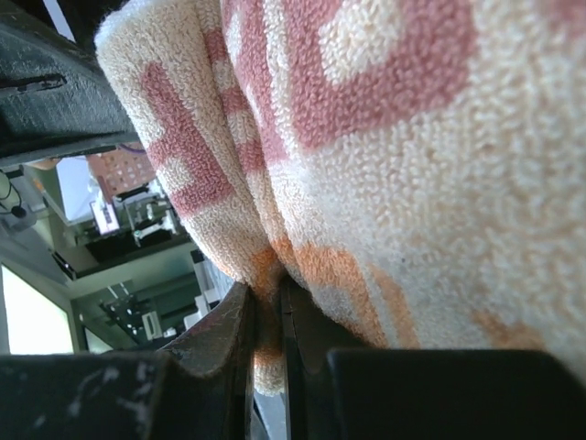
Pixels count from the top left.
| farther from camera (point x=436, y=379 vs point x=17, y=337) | point x=17, y=337 |
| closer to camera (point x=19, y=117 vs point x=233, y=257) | point x=233, y=257 |
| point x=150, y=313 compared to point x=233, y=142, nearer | point x=233, y=142 |
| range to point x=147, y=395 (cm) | 3.1 |
